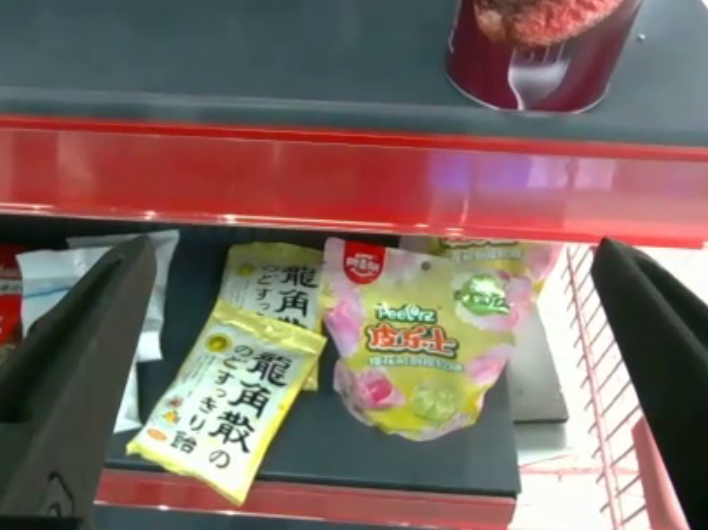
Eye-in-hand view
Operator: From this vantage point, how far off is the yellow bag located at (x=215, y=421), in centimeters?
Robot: 55.8 cm
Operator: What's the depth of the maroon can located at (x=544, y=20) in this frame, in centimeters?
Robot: 19.3 cm
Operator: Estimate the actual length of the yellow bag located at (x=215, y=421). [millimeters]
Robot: 185 mm
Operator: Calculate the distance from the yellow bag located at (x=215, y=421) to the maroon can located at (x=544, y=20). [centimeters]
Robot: 46.9 cm
